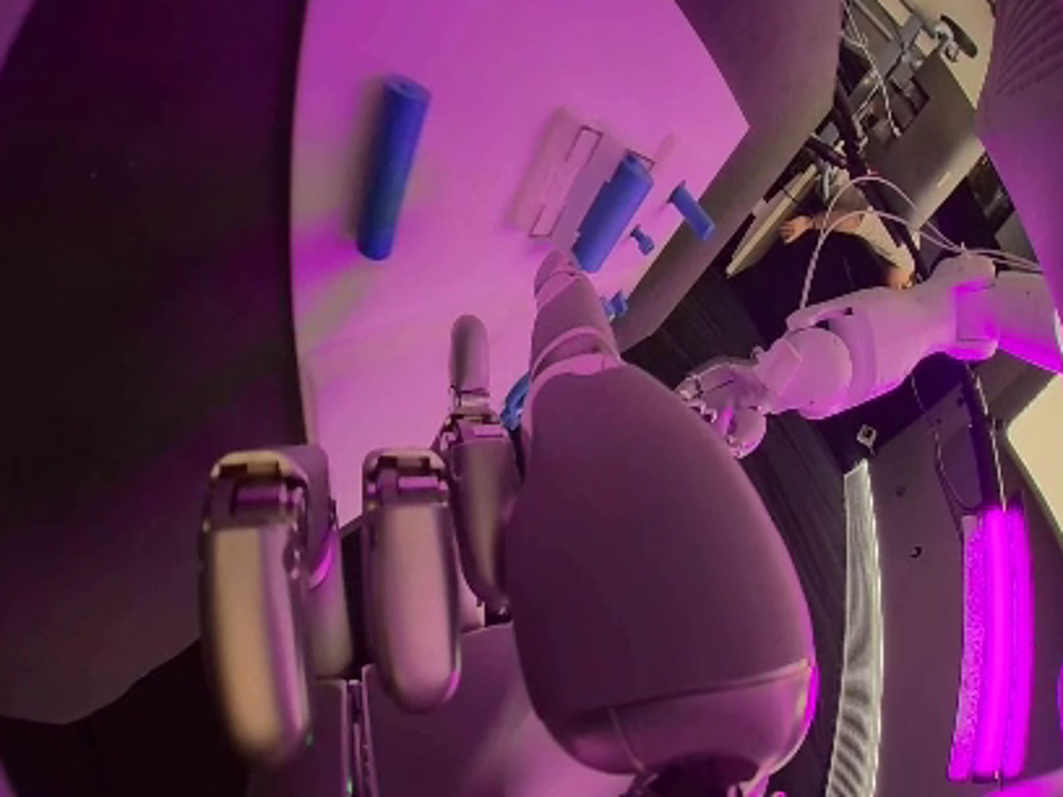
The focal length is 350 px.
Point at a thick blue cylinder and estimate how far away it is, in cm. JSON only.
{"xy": [405, 105], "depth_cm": 7.8}
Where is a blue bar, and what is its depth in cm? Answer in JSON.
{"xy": [691, 209], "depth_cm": 25.3}
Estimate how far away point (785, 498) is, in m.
1.567
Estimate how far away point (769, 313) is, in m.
2.080
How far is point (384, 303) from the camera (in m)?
0.152
